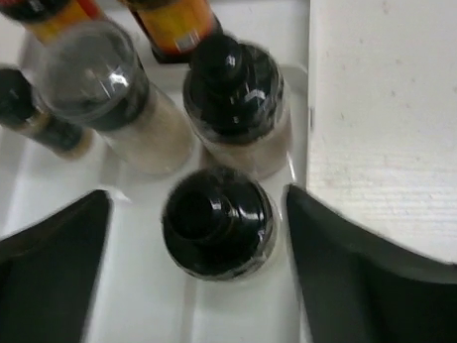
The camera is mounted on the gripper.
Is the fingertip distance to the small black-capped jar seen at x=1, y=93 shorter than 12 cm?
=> No.
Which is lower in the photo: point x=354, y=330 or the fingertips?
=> Point x=354, y=330.
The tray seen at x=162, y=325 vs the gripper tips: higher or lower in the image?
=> Lower.
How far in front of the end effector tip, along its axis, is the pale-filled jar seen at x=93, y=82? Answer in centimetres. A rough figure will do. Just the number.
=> 8
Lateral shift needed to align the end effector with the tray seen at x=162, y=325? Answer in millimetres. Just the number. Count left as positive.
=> 30
